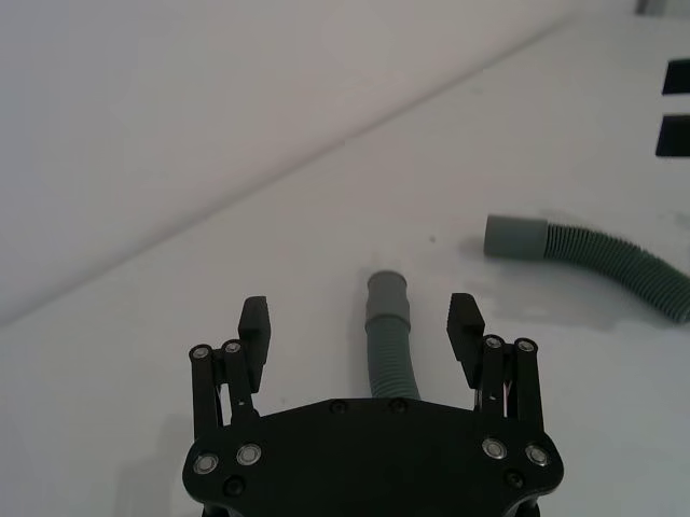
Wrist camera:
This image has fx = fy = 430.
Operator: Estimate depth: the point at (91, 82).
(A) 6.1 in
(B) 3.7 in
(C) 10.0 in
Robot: (C) 10.0 in
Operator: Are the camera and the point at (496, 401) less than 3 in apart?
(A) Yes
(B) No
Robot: (B) No
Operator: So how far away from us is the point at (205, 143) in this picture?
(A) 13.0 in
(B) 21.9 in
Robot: (A) 13.0 in
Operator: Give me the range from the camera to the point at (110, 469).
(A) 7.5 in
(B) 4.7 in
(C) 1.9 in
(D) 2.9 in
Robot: (A) 7.5 in
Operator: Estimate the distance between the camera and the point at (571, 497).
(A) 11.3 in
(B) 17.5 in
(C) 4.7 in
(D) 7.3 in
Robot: (D) 7.3 in
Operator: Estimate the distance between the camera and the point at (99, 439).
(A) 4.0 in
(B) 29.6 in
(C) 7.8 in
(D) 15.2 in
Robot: (C) 7.8 in
